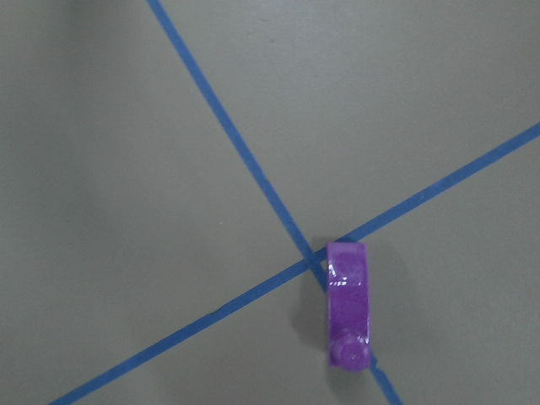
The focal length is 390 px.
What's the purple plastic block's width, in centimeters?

3.0 centimeters.

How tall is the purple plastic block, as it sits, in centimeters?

5.3 centimeters.

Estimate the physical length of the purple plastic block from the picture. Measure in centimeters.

9.4 centimeters.

